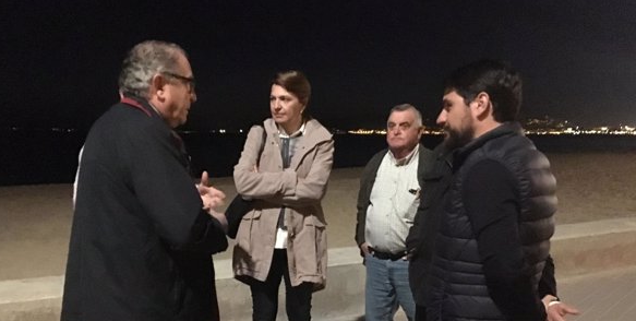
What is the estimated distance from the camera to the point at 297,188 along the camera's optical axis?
12.0 ft

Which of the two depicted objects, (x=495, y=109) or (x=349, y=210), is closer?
(x=495, y=109)

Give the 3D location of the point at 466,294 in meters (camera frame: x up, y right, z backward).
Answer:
(-0.47, 0.52, -2.31)

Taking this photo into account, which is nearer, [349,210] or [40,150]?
[349,210]

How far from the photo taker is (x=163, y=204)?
219 centimetres

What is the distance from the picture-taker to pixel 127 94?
2391 mm

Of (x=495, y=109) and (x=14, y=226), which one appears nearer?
(x=495, y=109)

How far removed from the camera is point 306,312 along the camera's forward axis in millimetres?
3829

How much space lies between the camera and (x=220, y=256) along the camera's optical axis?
7.32 metres

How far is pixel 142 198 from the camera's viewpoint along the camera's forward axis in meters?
2.21

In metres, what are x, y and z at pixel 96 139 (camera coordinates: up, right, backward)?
(0.08, -0.78, -2.31)

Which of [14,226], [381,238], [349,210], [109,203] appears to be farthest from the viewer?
[349,210]

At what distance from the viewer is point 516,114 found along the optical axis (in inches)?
94.9

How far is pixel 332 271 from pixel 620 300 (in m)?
2.86

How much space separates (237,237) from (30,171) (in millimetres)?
43073

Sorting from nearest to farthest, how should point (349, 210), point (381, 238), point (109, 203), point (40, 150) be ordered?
point (109, 203) < point (381, 238) < point (349, 210) < point (40, 150)

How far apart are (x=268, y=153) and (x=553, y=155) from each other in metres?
27.8

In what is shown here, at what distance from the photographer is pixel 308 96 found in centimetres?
388

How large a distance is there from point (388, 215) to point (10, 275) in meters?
4.67

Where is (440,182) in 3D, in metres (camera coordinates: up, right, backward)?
(-0.10, 0.56, -3.06)

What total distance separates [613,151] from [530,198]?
115 feet

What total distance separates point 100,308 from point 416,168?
2209 mm

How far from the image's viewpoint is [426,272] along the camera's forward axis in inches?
126
